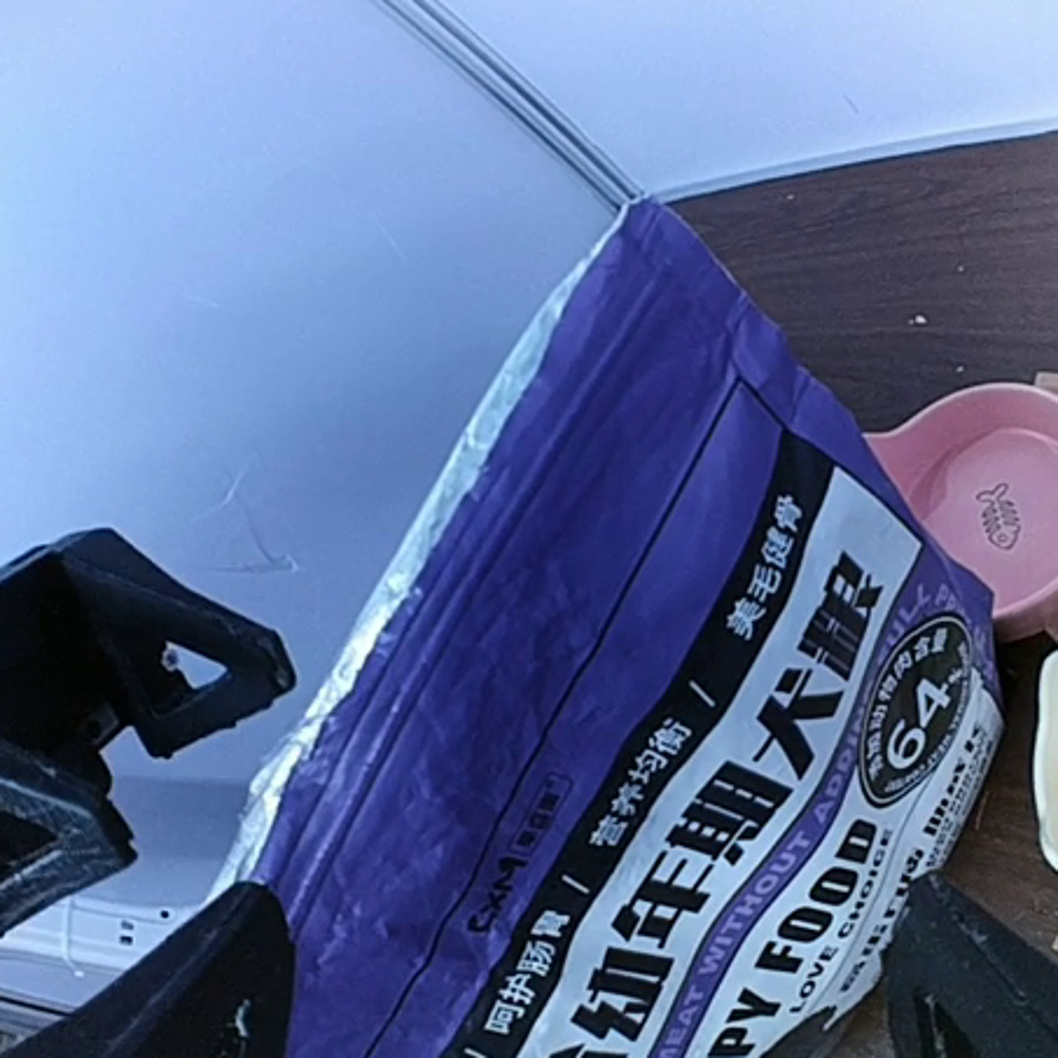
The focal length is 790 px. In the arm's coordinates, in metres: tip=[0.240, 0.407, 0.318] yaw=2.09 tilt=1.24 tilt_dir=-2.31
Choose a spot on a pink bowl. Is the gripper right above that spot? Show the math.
Pink bowl: pixel (996, 503)
Going straight down, the gripper lands at: (1050, 962)
Gap right in the picture ≈ 0.042 m (measured in the arm's xy plane; from this camera angle, the point appears left of the landing spot)
Gap up in the picture ≈ 0.215 m
Picture right, in the arm's axes = (cos(yaw), sin(yaw)) = (cos(2.09), sin(2.09)) = (-0.496, 0.868)
Picture up, in the arm's axes = (-sin(yaw), cos(yaw)) = (-0.868, -0.496)
Move = gap right × picture right + gap up × picture up = 0.042 × (-0.496, 0.868) + 0.215 × (-0.868, -0.496) = (-0.207, -0.070) m
New position = tip + move = (0.240, 0.407) + (-0.207, -0.070) = (0.033, 0.337) m
Distance to move = √((-0.207)² + (-0.070)²) = 0.219 m
Lined up (within 0.02 m)? 0.219 ≥ 0.02, so no
